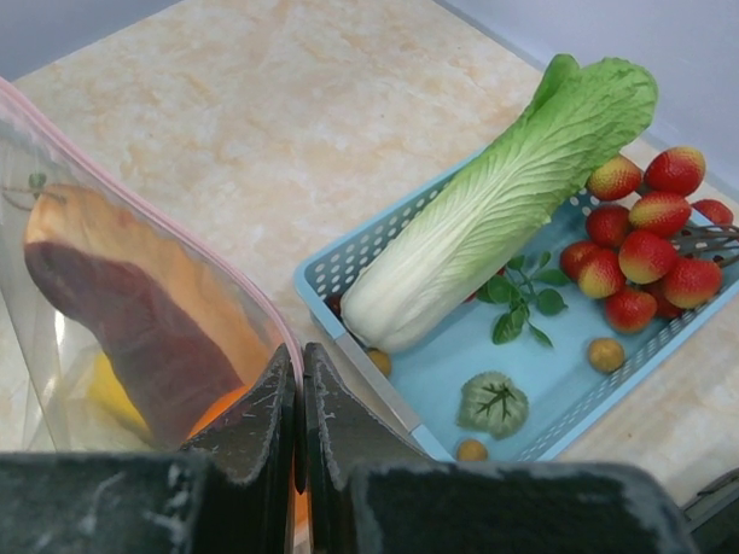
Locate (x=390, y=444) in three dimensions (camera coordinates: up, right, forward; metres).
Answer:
(-0.026, 0.003, 0.080)

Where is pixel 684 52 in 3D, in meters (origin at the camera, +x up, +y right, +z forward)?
(0.221, 0.308, 0.545)

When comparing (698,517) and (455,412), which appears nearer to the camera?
(698,517)

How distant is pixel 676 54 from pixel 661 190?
21.0 centimetres

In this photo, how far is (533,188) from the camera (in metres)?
0.402

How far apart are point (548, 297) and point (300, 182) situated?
262 millimetres

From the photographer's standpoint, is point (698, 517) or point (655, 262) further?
point (655, 262)

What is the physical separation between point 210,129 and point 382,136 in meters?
0.189

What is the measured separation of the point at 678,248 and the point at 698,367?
11.3cm

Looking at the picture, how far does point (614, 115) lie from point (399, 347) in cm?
23.9

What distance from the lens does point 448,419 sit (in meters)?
0.425

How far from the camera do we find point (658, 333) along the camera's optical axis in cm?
45.4

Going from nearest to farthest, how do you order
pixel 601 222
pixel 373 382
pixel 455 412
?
1. pixel 373 382
2. pixel 455 412
3. pixel 601 222

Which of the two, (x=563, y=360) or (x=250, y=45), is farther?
(x=250, y=45)

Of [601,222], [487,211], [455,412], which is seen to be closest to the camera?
[487,211]

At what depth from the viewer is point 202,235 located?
1.624 feet

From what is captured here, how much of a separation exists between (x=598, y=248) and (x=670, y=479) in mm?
190

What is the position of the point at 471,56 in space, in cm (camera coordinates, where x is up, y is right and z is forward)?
(26.7, 12.1, 64.7)

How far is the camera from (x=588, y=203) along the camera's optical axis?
19.87 inches

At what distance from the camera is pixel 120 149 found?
0.540 meters

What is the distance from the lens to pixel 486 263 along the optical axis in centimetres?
41.0

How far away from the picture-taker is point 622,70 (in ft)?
1.365

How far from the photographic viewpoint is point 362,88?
608mm
